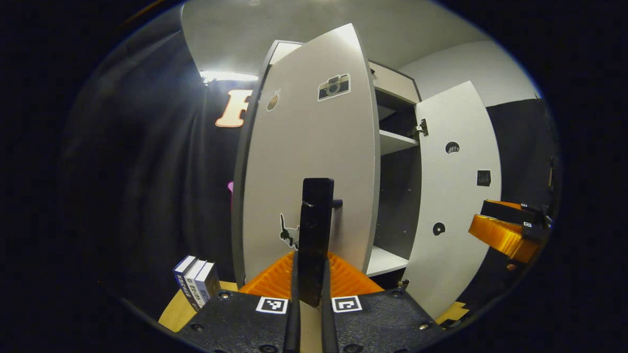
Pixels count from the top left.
the spot at column 253, row 300 depth (centimetres)	5.9
range the spot at column 253, row 300 to the spot at column 184, row 150 (centimetres)	92.7
measured depth of the spot at column 444, row 187 (centimetres)	35.2
the spot at column 431, row 262 to the spot at column 315, row 255 dist (centimetres)	44.9
